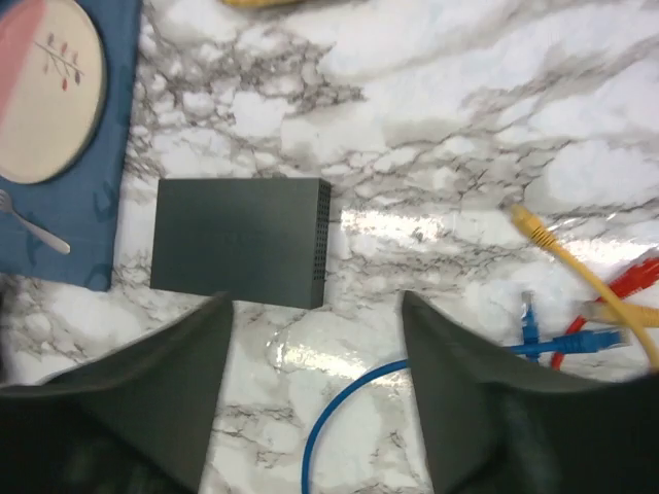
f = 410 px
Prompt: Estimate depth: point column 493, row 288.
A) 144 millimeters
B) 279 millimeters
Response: B

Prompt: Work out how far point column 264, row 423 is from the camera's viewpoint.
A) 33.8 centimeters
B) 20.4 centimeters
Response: A

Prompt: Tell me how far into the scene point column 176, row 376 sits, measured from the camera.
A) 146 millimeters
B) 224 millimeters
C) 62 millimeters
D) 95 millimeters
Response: D

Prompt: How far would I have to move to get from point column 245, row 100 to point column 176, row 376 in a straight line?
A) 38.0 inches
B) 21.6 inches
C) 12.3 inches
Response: C

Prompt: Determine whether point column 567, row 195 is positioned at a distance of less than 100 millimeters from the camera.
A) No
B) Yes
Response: A

